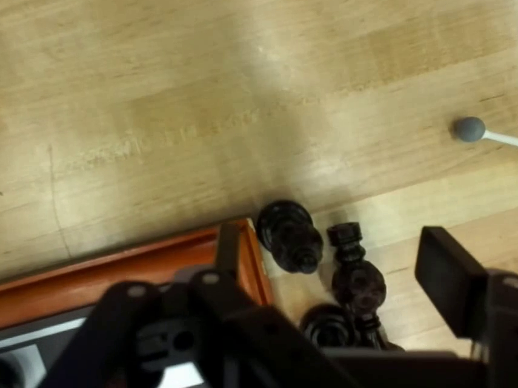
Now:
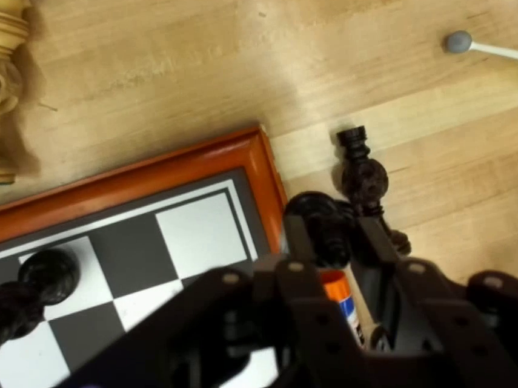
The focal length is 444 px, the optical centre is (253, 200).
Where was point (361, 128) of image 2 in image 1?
[355, 226]
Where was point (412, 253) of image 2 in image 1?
hidden
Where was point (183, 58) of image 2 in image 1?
[152, 138]
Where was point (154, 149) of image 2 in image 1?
[115, 240]
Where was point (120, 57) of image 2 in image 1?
[79, 135]
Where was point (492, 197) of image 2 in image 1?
hidden
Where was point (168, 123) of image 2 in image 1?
[132, 211]
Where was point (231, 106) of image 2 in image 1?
[205, 193]
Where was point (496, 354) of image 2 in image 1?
on the gripper
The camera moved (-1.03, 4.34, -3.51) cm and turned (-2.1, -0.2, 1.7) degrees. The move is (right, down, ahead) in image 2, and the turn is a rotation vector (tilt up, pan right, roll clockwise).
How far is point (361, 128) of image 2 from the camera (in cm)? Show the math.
Match in image 1: (355, 226)
Lens distortion: small
Without the rotation = (355, 226) rotated by (2.1, 0.2, -1.7) degrees = (357, 207)
Parallax in y = 207 - 128 = 79 px
Pixels from centre = 207 - 200 = 7 px
Depth = (focal length * move down - pixels from centre * move ahead) / parallax = (444 * 4.34 - 7 * (-3.51)) / 79 = (1926.96 - (-24.57)) / 79 = 1951.53 / 79 = 24.7 cm
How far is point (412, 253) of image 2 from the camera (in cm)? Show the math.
Match in image 1: hidden, so can't triangulate
Estimated depth: about 27.5 cm
